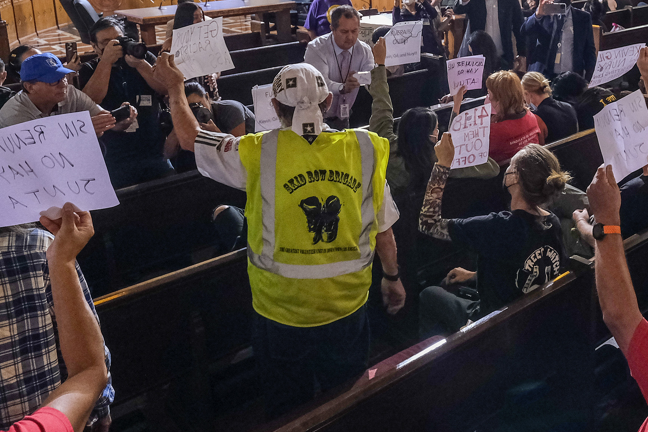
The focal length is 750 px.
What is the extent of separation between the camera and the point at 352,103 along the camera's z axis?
495 cm

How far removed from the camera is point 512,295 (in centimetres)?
281

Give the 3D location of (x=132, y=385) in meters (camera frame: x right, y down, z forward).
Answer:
(-0.74, 0.66, 3.25)

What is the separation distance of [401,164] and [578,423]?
4.56 ft

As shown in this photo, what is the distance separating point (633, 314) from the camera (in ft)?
6.09

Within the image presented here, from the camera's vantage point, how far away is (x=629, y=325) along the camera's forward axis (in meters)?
1.84

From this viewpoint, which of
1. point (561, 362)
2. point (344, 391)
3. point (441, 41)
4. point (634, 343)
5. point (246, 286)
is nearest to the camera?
point (634, 343)

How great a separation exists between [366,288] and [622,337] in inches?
40.1

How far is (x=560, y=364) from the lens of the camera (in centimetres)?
291

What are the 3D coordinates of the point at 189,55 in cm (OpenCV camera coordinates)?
(-74, -90, 422)

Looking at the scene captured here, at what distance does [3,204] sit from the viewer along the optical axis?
194 centimetres

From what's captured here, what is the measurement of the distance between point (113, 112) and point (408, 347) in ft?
6.49

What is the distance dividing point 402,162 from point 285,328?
1.26m

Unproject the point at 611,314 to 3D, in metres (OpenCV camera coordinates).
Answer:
(0.74, 0.25, 1.89)

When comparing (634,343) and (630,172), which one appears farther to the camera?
(630,172)

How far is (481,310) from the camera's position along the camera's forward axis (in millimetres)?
2933

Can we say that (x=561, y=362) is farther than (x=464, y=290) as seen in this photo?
No

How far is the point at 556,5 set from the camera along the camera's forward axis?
222 inches

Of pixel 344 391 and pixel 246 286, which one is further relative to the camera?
pixel 246 286

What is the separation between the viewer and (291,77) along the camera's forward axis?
244cm

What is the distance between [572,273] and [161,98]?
9.28 ft

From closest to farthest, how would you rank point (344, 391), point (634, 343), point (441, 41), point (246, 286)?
point (634, 343) < point (344, 391) < point (246, 286) < point (441, 41)

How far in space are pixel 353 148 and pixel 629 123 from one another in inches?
35.8
